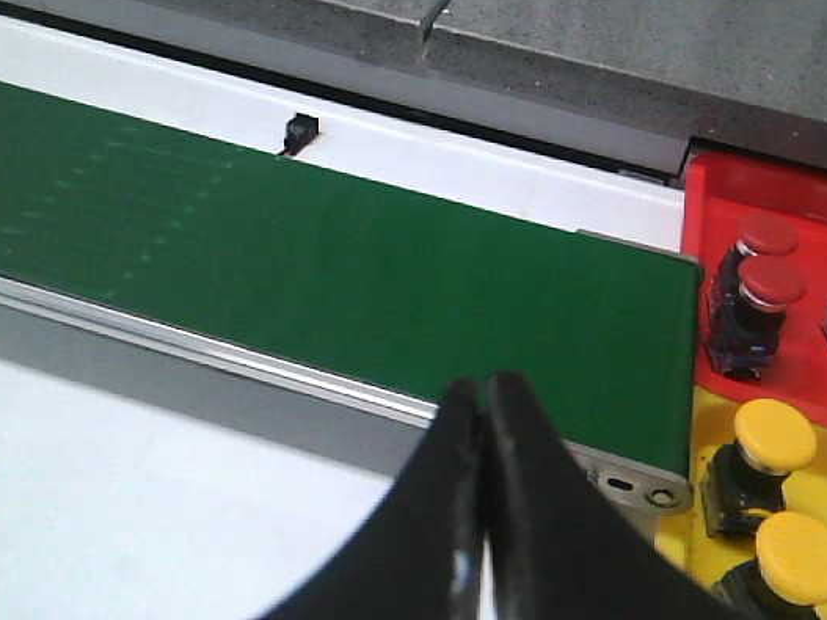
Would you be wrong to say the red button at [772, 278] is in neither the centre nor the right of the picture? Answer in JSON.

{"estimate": "yes"}

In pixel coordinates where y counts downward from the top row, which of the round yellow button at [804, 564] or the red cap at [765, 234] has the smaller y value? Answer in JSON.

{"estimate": "the red cap"}

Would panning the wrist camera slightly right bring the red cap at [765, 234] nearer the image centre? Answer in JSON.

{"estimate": "yes"}

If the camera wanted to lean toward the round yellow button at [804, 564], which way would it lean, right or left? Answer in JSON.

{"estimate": "right"}

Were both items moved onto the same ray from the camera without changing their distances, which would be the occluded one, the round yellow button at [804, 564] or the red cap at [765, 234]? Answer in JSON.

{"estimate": "the red cap"}

